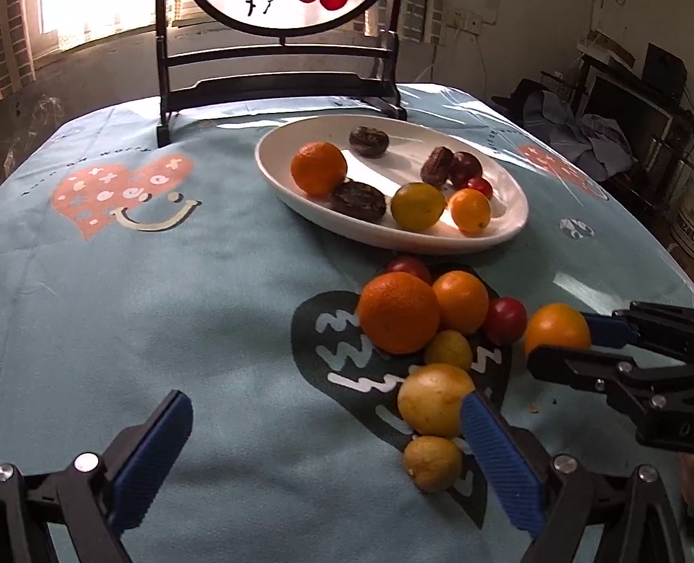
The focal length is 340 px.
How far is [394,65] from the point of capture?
17.70 inches

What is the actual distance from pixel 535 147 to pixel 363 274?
0.451 m

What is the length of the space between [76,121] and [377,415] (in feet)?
2.292

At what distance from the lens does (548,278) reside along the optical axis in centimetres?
24.8

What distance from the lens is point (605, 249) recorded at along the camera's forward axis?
0.960ft

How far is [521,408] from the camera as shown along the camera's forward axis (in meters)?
0.169

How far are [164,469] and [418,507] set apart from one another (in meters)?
0.111

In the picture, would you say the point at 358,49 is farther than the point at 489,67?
No

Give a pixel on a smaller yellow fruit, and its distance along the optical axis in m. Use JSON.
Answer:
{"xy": [432, 462], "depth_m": 0.126}

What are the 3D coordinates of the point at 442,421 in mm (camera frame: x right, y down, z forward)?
(43, 61, 136)

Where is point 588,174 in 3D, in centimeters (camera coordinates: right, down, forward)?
(77.7, -34.9, 84.1)

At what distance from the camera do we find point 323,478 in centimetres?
13.3

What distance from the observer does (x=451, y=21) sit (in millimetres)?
945

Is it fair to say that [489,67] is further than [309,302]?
Yes

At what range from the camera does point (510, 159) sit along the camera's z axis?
41.2cm

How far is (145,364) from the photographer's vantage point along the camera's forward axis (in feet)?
0.511

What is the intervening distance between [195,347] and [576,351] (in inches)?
7.56

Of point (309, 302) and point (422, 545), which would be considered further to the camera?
point (309, 302)
